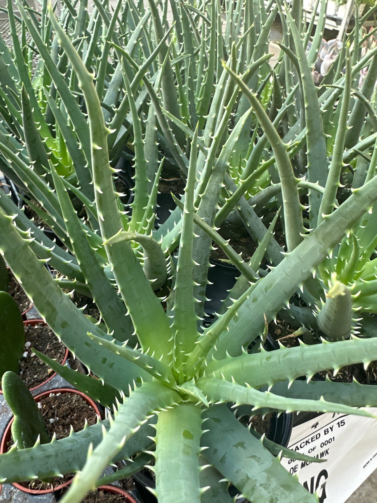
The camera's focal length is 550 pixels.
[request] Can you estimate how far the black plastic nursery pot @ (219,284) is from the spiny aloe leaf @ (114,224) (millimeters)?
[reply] 285 millimeters
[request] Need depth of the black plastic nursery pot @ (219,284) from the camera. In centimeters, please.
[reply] 66 centimeters
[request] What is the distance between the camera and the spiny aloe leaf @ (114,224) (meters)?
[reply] 0.39 meters
